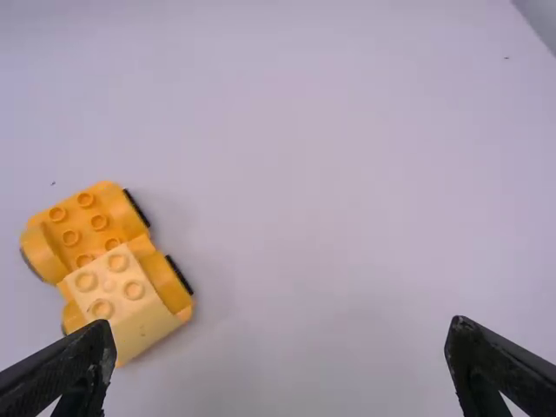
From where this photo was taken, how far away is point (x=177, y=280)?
17.5cm

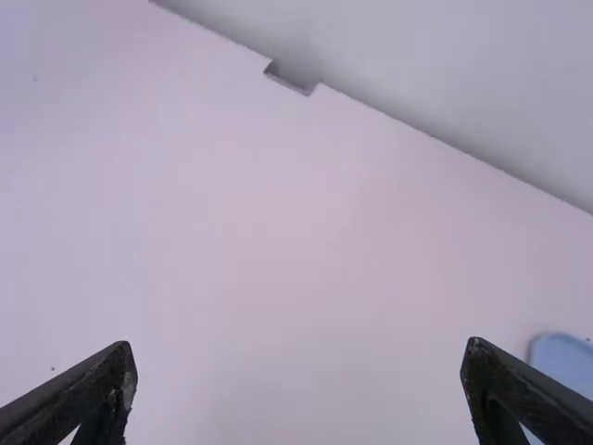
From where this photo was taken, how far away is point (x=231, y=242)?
34.5cm

